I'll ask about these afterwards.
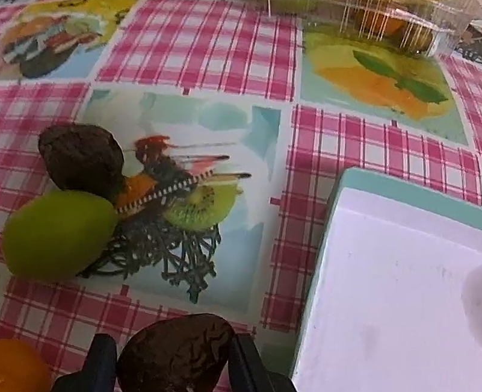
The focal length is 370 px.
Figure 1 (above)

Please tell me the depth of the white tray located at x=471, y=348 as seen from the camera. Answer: 146 millimetres from the camera.
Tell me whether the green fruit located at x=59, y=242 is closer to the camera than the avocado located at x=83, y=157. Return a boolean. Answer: True
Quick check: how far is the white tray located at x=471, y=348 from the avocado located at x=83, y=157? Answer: My estimate is 207 millimetres.
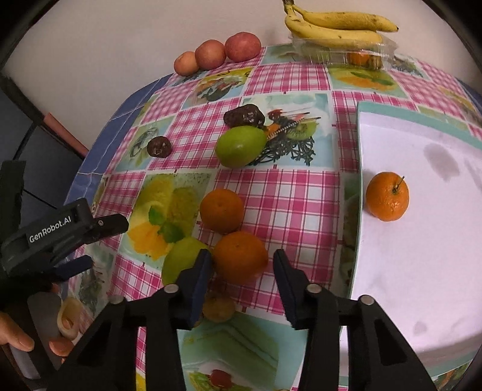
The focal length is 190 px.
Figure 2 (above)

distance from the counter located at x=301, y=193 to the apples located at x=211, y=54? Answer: It comes to 368 millimetres.
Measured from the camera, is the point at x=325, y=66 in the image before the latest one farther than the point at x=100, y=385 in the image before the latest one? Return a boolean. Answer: True
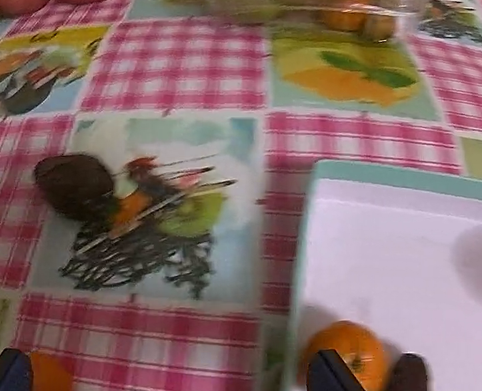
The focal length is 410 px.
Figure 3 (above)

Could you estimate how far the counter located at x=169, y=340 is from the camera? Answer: Depth: 177 millimetres.
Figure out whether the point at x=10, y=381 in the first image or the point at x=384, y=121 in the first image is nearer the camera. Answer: Should be the point at x=10, y=381 in the first image.
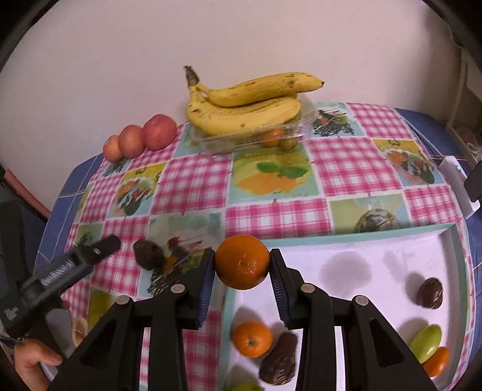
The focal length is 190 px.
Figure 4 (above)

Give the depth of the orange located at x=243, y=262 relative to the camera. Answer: The depth is 103 millimetres.
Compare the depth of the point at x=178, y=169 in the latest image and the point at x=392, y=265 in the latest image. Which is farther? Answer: The farther one is the point at x=178, y=169 in the latest image.
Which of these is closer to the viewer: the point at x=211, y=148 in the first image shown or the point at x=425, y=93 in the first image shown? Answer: Looks like the point at x=211, y=148 in the first image shown.
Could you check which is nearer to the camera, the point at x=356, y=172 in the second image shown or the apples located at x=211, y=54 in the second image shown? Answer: The point at x=356, y=172 in the second image shown is in front.
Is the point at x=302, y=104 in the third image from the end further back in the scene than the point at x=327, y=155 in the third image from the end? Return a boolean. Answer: True
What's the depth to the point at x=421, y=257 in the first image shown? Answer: About 167 millimetres from the camera.
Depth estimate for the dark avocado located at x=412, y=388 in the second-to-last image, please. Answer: 141 millimetres from the camera.
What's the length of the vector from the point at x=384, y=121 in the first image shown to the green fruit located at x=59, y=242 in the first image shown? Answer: About 184 millimetres.
